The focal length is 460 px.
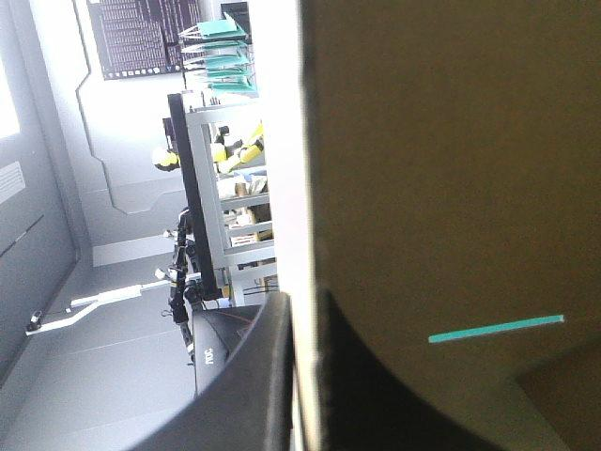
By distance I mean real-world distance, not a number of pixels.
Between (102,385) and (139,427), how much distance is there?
1.595 feet

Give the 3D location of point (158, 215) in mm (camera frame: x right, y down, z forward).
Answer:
(-1310, 125, 4410)

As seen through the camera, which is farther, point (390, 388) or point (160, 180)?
point (160, 180)

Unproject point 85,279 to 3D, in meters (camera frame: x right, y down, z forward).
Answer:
(-1.947, 0.713, 4.328)

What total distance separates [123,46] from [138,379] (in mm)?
2666

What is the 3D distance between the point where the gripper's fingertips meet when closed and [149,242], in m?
4.564

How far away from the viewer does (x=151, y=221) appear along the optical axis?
441.4 centimetres

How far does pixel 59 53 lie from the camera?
12.619 ft

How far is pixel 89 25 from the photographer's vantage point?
12.579 ft

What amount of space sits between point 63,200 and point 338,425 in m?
4.639

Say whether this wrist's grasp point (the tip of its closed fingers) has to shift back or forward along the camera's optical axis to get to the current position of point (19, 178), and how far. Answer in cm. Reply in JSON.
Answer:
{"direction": "forward", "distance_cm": 363.1}

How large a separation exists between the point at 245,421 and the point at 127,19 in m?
4.329

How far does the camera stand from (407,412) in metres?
0.067

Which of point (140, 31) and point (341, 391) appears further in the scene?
point (140, 31)

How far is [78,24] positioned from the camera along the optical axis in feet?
12.461

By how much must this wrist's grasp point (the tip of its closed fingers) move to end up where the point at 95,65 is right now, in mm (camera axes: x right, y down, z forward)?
(-1687, -1183, 3807)

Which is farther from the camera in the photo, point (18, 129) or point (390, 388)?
point (18, 129)

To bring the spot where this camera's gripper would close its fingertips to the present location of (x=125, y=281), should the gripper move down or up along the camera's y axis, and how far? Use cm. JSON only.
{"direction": "down", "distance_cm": 70.4}

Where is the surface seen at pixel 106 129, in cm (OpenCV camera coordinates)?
(-166.1, -64.2, 408.9)

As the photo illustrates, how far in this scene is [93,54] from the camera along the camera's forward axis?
390.1 cm

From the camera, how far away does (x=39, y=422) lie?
10.356 ft

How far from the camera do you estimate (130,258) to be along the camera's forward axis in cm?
444.7

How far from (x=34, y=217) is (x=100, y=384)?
1519 mm

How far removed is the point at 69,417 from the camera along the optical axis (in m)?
3.187

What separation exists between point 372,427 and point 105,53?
14.283 ft
